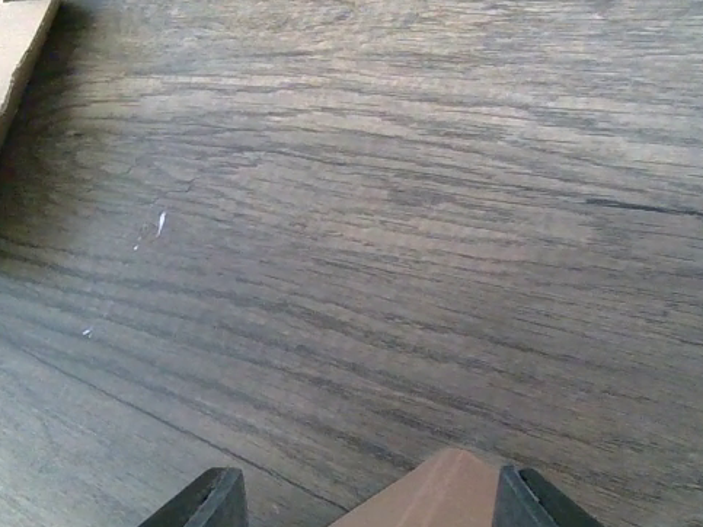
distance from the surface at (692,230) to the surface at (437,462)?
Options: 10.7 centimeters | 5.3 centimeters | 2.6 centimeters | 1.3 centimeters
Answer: 10.7 centimeters
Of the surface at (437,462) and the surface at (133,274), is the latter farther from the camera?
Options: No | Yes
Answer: Yes
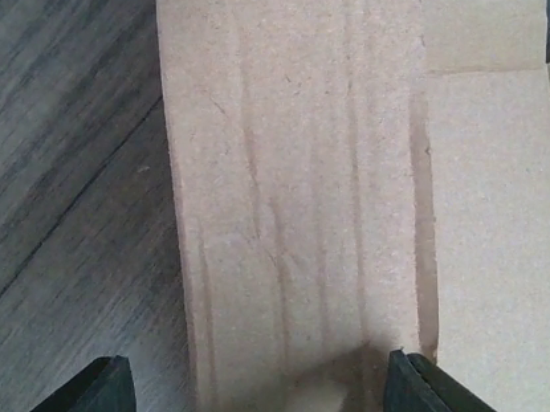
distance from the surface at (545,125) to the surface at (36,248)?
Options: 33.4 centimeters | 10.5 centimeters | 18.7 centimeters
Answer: 18.7 centimeters
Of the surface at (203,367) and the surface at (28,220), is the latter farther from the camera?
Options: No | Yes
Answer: Yes
